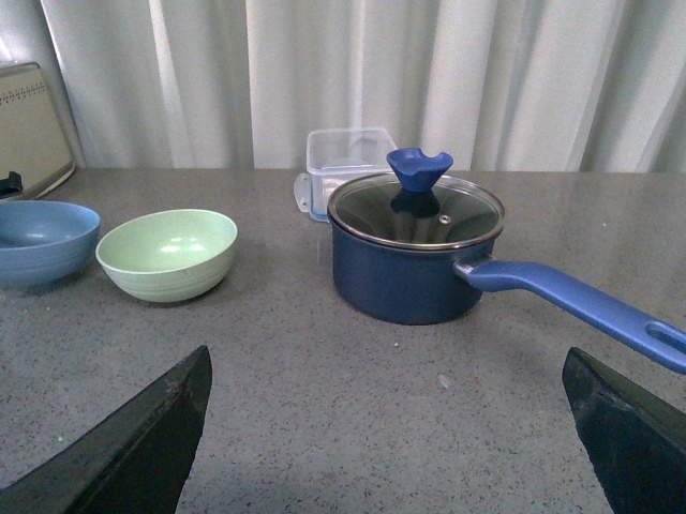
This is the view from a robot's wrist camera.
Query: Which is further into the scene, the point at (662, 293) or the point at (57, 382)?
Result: the point at (662, 293)
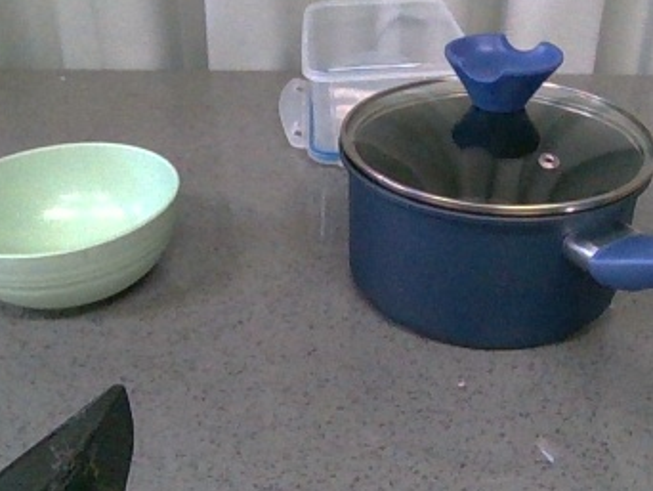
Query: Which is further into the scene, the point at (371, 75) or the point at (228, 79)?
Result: the point at (228, 79)
